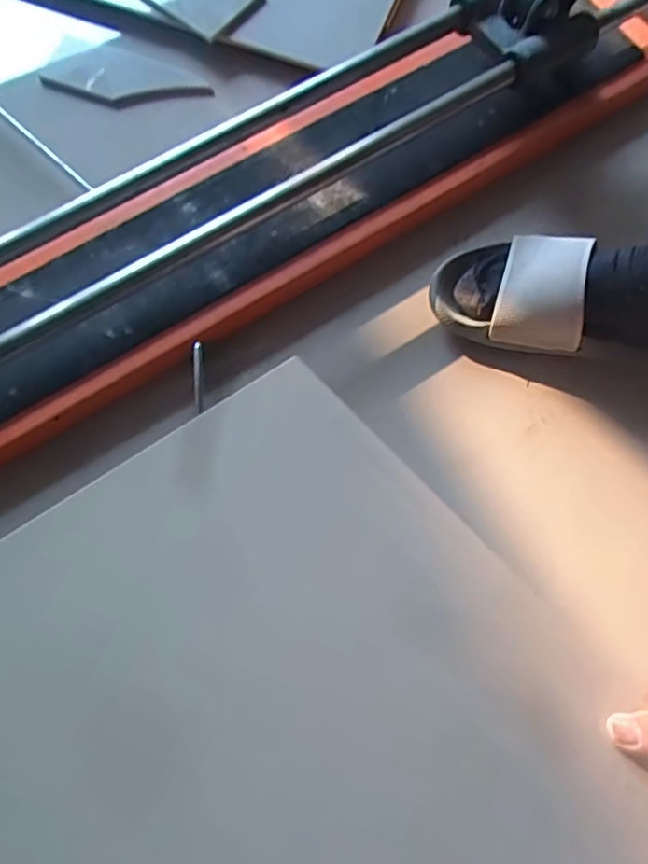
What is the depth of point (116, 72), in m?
0.606
